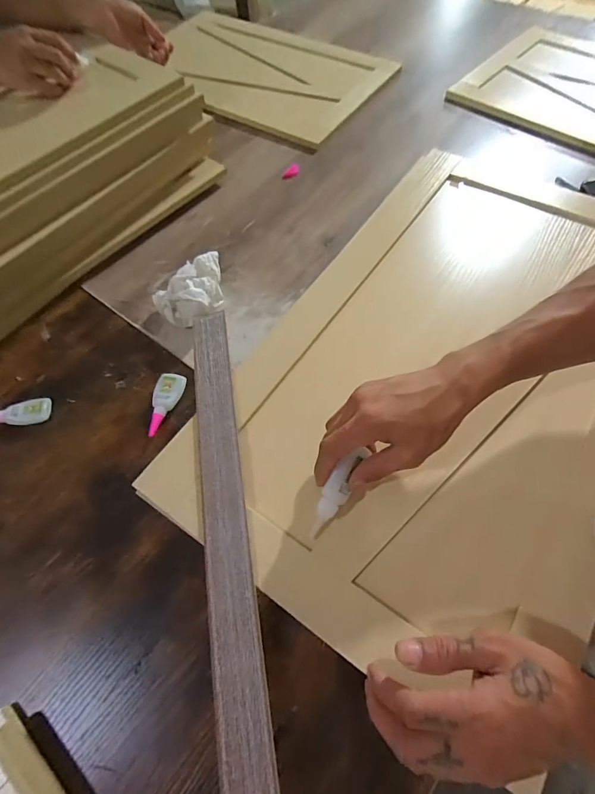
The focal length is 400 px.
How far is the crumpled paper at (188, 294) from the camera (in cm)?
64.7
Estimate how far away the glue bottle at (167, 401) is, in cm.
57.4
